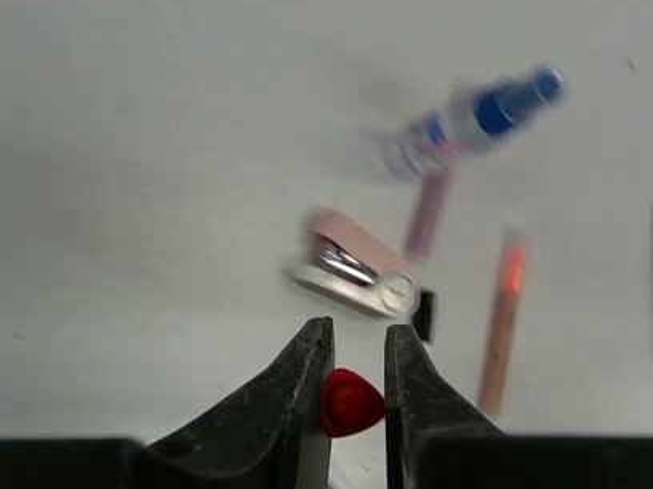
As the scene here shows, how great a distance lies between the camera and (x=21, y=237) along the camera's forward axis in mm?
302

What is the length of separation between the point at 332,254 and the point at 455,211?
9.4 centimetres

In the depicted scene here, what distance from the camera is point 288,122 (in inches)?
13.74

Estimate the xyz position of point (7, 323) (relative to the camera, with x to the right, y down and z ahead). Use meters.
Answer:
(-0.144, 0.036, 0.296)

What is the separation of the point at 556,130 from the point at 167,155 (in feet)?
0.82

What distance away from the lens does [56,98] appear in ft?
1.02

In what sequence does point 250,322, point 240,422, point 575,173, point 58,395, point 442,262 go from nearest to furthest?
point 240,422 → point 58,395 → point 250,322 → point 442,262 → point 575,173

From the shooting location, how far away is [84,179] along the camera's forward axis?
0.31 metres

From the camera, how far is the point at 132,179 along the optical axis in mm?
320

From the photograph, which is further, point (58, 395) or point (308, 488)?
point (58, 395)

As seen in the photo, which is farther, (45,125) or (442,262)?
(442,262)

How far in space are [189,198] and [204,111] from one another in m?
0.05

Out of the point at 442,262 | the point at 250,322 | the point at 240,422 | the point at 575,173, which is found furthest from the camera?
the point at 575,173

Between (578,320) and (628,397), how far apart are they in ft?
0.22

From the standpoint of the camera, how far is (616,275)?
41.6cm

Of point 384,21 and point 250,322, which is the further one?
point 384,21

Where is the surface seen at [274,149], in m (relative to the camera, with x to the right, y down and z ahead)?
(-0.027, -0.051, 0.345)

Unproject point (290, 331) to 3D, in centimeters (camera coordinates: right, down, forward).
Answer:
(-1.9, 4.7, 33.9)

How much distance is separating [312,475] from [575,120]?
1.246ft

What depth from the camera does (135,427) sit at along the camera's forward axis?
309 millimetres

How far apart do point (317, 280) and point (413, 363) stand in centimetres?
20.9

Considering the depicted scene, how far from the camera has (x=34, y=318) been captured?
0.30 meters

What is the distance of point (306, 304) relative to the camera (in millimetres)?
342
